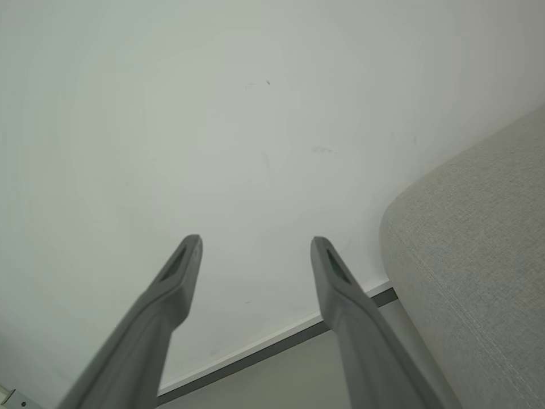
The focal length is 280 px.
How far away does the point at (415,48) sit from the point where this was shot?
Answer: 0.48 m
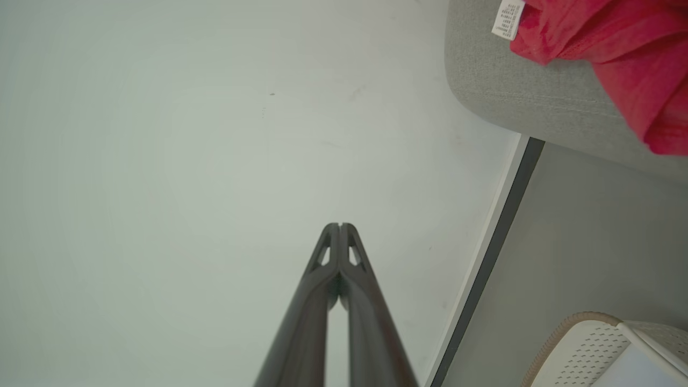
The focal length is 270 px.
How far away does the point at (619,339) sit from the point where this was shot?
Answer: 0.31 m
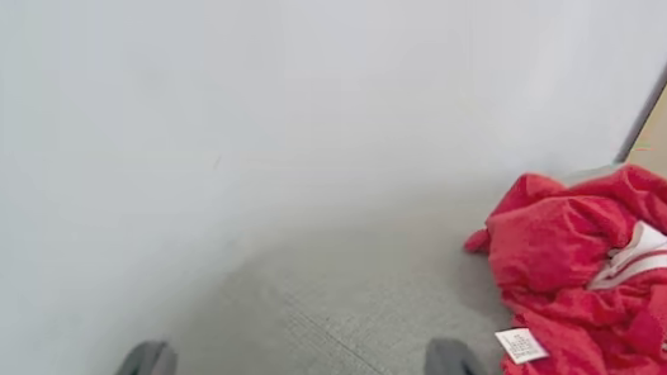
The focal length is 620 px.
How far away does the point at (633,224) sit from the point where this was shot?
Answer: 0.45 m
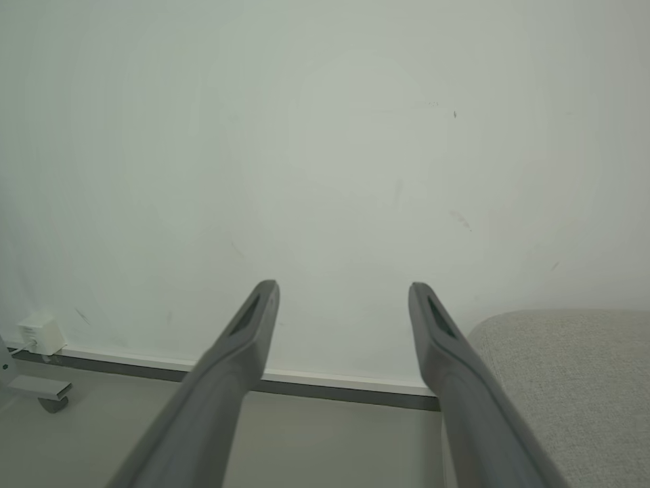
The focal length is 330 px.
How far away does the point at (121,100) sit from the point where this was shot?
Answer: 0.60 m
